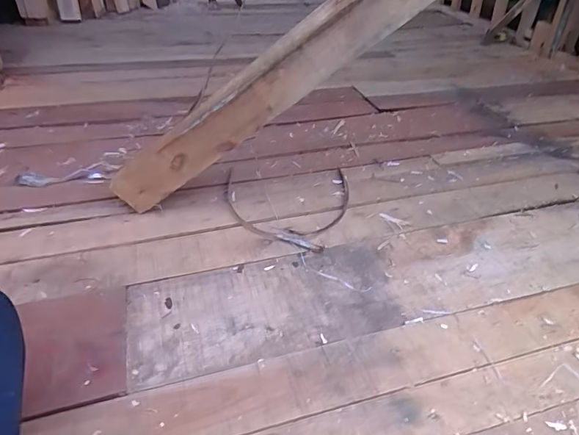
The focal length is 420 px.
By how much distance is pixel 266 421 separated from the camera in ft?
1.678

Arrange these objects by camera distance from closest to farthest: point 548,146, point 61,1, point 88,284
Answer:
point 88,284 → point 548,146 → point 61,1

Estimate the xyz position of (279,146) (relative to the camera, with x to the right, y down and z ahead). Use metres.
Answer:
(-0.027, -0.185, 1.095)

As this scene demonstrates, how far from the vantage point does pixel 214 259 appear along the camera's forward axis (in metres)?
0.753

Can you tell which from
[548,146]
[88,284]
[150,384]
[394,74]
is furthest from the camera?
[394,74]

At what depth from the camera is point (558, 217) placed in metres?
0.874

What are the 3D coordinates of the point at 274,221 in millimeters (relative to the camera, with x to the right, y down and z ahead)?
(-29, 8, 845)

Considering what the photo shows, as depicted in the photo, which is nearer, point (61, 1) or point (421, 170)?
point (421, 170)

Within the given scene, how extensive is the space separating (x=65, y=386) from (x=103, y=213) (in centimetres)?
39.2

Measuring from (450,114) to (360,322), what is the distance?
0.913m

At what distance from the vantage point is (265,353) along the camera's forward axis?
1.951 ft

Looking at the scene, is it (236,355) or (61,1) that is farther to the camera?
(61,1)

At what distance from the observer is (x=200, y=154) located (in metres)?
0.792

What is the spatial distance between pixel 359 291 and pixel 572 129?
0.961 m

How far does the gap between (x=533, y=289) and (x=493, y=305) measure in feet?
0.290

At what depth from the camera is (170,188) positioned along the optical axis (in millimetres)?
820

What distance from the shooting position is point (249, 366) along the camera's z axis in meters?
0.574

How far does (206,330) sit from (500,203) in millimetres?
672

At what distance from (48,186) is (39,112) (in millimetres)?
419

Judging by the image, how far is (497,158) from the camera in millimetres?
1082

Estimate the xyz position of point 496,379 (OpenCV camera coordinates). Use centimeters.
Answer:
(27.7, 21.6, 56.0)

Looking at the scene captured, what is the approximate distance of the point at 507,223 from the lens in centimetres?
85.0
